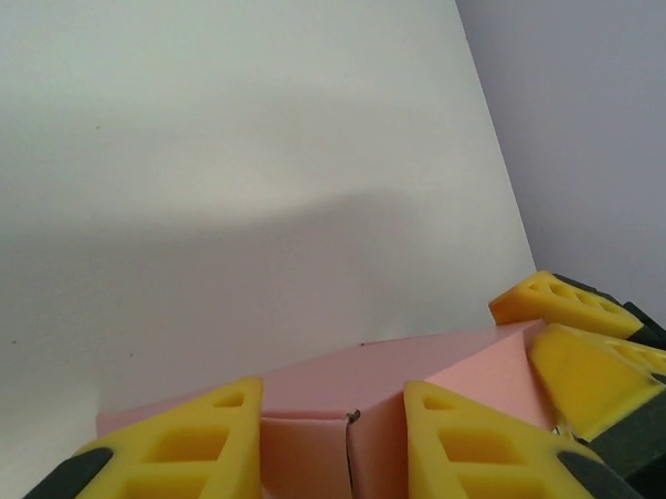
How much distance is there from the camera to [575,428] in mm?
150

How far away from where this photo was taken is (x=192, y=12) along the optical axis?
20.3cm

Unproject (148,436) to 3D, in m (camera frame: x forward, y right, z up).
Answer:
(0.068, -0.029, -0.029)

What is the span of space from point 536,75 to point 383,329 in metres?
0.52

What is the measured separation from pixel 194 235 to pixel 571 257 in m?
0.60

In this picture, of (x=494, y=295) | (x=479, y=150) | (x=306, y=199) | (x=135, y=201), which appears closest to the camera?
(x=135, y=201)

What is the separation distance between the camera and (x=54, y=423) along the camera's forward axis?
127mm

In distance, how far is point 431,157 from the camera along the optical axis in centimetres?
38.5

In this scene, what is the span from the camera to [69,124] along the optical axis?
148 millimetres

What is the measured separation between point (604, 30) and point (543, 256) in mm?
312

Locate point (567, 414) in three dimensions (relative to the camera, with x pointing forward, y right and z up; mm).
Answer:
(153, 83, -58)

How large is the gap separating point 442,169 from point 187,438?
365 millimetres

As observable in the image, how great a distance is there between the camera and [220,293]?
0.18 m

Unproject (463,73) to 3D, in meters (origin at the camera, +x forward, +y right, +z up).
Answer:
(0.516, 0.157, 0.212)

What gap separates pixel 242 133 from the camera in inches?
8.30

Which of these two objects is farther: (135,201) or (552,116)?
(552,116)

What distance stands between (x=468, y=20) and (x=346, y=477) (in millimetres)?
718

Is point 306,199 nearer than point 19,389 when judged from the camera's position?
No

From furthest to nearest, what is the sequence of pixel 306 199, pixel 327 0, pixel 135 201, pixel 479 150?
pixel 479 150 → pixel 327 0 → pixel 306 199 → pixel 135 201

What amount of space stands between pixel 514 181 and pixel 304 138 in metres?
0.50

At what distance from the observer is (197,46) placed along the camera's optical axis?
200mm

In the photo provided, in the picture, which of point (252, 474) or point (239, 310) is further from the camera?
point (239, 310)

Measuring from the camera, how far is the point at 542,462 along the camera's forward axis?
0.06m
